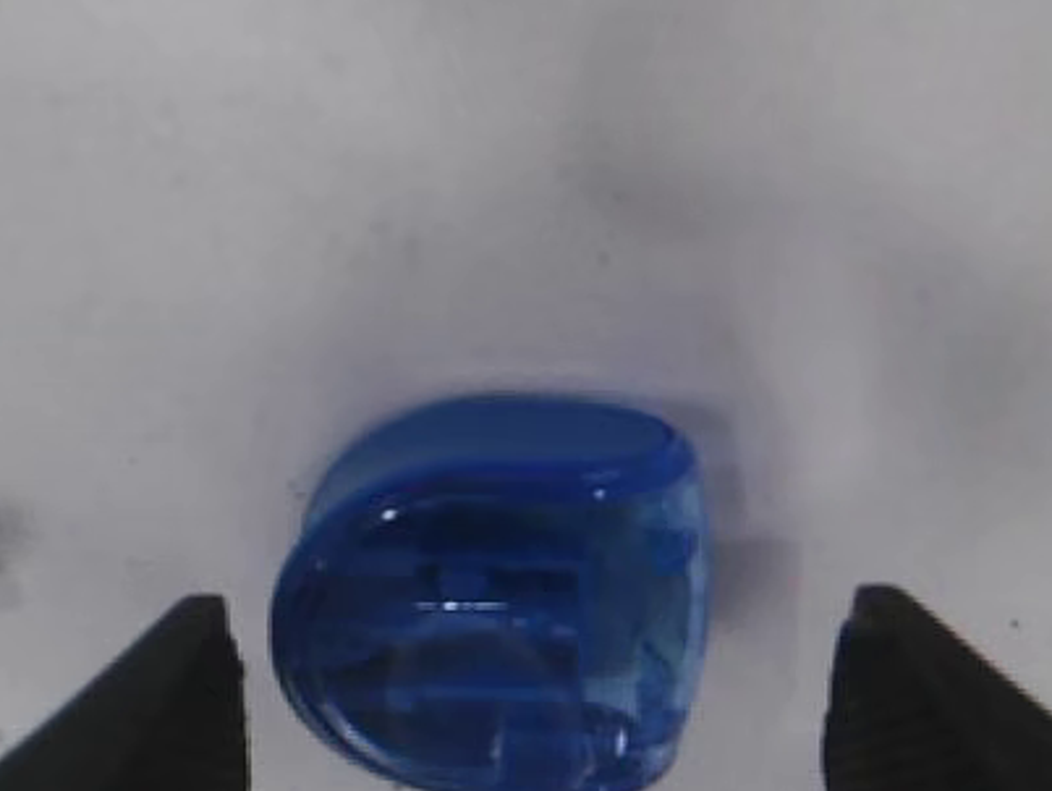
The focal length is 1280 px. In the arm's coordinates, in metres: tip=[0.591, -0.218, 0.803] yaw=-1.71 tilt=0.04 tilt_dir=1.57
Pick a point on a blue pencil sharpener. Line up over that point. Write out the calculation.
Blue pencil sharpener: at (495, 598)
Where the gripper would land: (529, 627)
Offset right in the picture: about -0.004 m
Offset up in the picture: about 0.005 m
Picture right, in the arm's axes = (cos(yaw), sin(yaw)) = (cos(-1.71), sin(-1.71)) = (-0.139, -0.990)
Picture up, in the arm's axes = (-sin(yaw), cos(yaw)) = (0.990, -0.139)
Move = offset right * picture right + offset up * picture up = -0.004 * (-0.139, -0.990) + 0.005 * (0.990, -0.139) = (0.006, 0.003) m
Target = tip + move = (0.591, -0.218) + (0.006, 0.003) = (0.597, -0.215) m
Distance to move = sqrt(0.006^2 + 0.003^2) = 0.007 m
Lined up before the move (within 0.02 m)? 0.007 < 0.02, so yes
